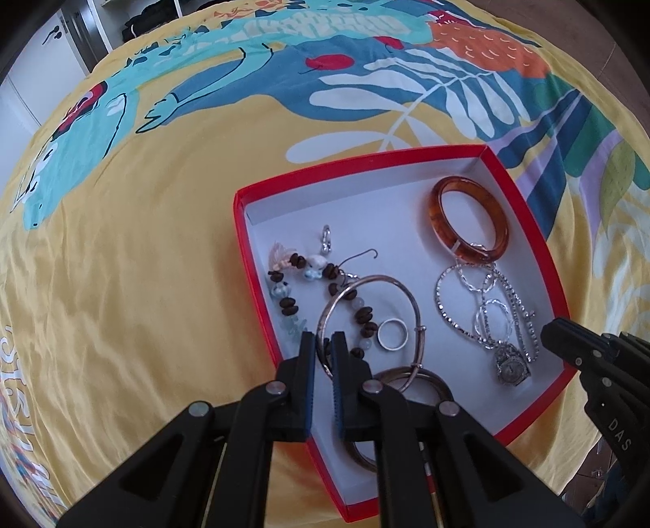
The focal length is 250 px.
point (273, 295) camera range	15 cm
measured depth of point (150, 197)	18 cm
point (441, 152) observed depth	16 cm
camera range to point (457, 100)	22 cm
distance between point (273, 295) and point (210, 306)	4 cm
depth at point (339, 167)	15 cm
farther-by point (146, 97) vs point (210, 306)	8 cm
